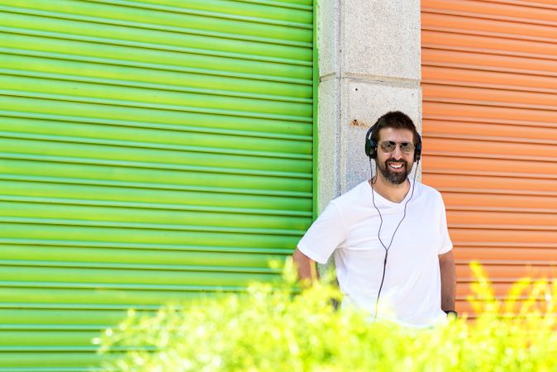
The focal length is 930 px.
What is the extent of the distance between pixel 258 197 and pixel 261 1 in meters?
1.40

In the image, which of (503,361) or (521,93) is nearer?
(503,361)

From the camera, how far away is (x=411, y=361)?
283 centimetres

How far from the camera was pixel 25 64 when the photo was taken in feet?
19.3

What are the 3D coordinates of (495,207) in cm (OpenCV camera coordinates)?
(172, 17, 742)

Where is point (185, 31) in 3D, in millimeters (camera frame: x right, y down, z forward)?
(-630, -1044, 6324)

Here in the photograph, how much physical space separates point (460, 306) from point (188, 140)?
2.57 m

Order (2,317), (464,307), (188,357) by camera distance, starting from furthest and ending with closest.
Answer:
1. (464,307)
2. (2,317)
3. (188,357)

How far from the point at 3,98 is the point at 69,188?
0.69 meters

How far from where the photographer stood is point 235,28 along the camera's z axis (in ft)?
21.3

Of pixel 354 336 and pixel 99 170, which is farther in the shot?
pixel 99 170

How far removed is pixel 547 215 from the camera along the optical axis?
7.66m

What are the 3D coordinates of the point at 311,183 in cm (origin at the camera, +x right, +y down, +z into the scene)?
(23, -1, 669)

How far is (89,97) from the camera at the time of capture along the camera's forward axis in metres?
6.04

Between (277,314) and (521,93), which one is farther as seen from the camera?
(521,93)

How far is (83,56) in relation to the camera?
238 inches

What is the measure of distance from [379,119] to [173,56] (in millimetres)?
1455

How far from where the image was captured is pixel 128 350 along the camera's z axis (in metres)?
5.95

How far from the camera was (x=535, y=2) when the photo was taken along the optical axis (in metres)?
7.76

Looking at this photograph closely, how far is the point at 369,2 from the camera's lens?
22.0ft

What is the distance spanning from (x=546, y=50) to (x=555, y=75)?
226 millimetres

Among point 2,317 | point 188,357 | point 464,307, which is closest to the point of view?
point 188,357

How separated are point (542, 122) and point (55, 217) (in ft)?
13.3
